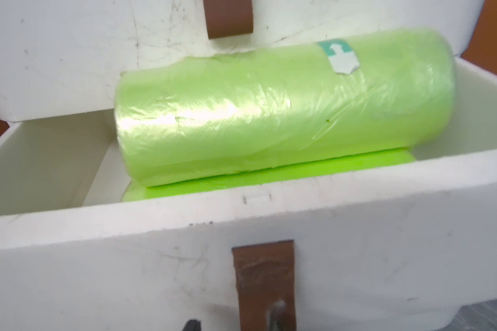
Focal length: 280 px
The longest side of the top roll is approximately 131 millimeters.
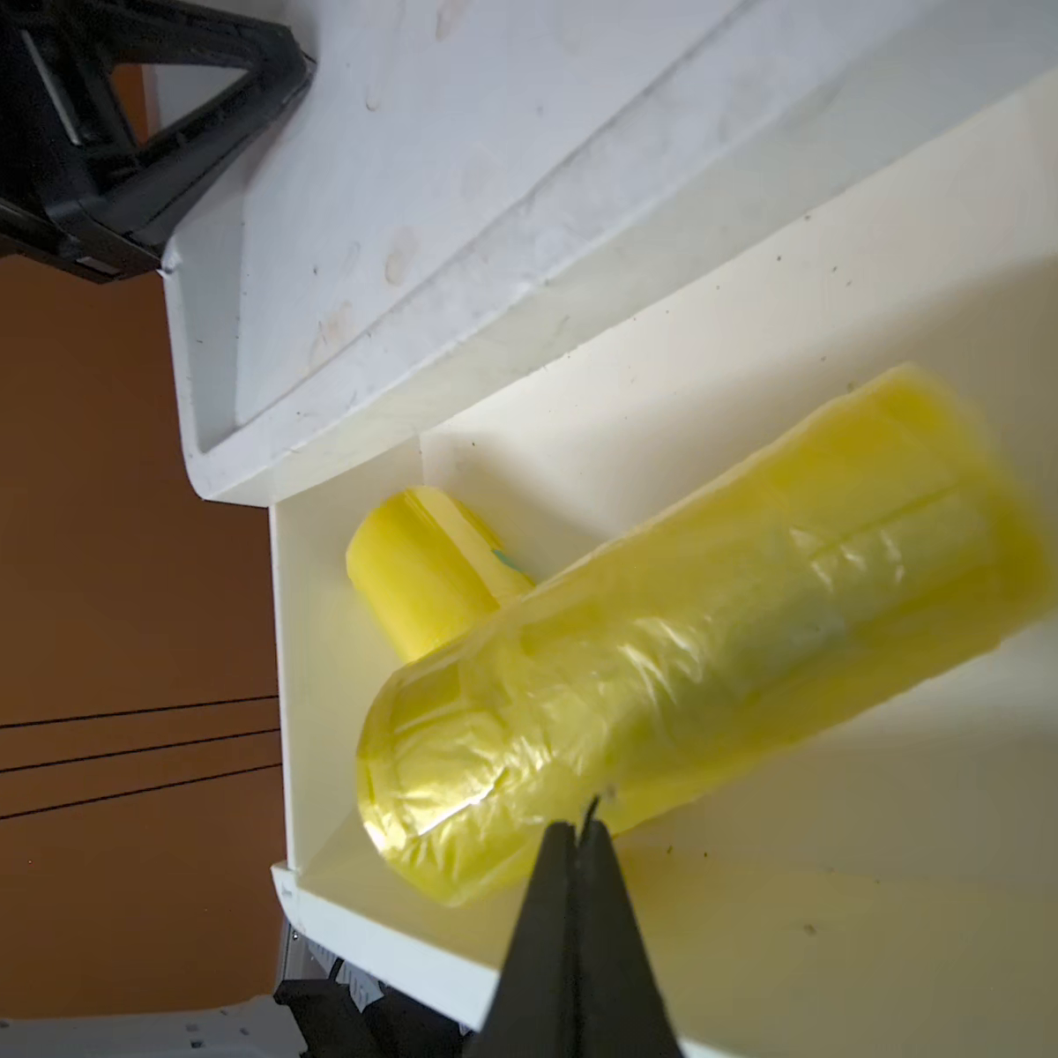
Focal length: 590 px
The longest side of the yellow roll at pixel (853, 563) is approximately 134 millimeters.
